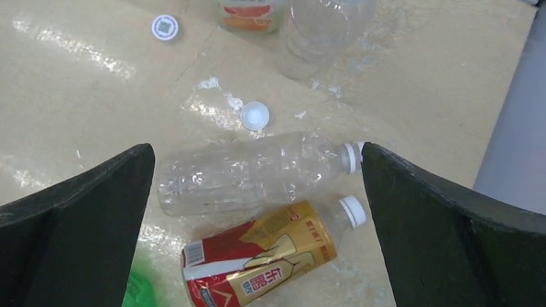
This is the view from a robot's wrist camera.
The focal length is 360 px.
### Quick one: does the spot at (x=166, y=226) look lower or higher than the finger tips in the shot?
Lower

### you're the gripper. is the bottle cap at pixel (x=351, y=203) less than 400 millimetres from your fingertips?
Yes

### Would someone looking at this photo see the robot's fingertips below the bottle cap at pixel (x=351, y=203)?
No

